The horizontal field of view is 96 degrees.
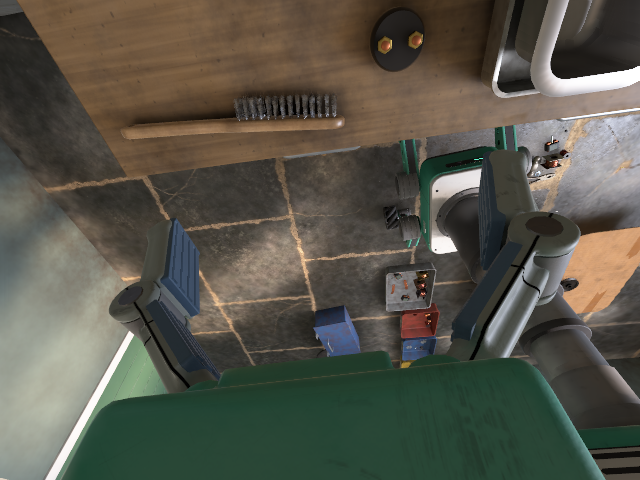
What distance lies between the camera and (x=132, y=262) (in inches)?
63.15

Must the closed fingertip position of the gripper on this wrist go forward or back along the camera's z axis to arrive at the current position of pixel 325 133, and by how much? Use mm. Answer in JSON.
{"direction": "forward", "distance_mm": 245}

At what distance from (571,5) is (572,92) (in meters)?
0.10

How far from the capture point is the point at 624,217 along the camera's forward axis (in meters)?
1.42

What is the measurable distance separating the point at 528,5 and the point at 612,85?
106 mm

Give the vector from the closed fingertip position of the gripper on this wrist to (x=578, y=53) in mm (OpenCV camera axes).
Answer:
(263, -177, 170)

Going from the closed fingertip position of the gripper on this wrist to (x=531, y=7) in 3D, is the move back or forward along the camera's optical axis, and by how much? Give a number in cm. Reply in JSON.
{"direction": "forward", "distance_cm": 14.1}

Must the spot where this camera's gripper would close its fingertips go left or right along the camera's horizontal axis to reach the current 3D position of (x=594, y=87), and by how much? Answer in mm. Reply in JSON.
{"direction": "right", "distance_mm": 246}

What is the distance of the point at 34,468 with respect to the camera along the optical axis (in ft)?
3.76

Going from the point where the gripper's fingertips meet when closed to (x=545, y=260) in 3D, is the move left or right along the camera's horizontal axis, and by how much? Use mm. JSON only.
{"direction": "right", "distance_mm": 55}

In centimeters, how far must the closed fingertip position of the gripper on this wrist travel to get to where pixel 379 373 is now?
9.0

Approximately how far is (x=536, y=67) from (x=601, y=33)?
11.3 centimetres

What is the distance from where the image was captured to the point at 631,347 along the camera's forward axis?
7.224 feet

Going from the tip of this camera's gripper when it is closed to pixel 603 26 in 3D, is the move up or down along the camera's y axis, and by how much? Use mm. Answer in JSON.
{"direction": "up", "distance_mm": 197}

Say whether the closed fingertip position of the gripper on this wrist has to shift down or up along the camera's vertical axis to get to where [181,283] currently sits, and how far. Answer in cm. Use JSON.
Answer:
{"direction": "down", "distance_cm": 2.9}

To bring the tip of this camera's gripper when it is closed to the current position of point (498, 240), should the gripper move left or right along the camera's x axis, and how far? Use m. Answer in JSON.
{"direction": "right", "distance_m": 0.051}

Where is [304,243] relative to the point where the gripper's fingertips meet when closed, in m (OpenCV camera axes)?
(-0.083, 0.032, 1.393)

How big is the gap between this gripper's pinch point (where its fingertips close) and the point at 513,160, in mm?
72

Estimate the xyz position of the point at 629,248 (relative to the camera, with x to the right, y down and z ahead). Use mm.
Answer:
(1468, 40, 1376)

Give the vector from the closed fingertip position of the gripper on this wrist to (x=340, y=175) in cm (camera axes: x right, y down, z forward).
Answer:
(8.8, -26.8, 114.2)
